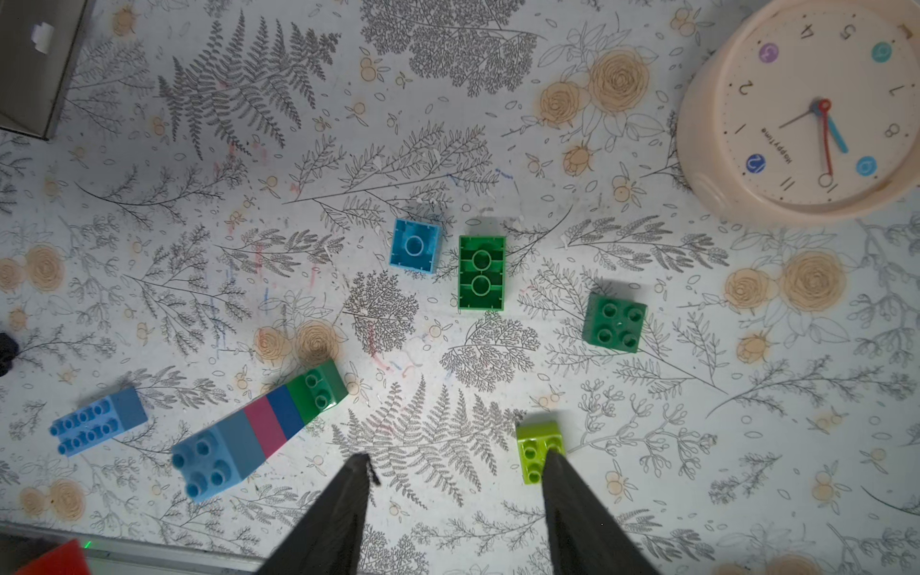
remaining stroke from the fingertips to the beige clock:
148 millimeters
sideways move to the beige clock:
199 millimeters to the right
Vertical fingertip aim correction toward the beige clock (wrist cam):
Up
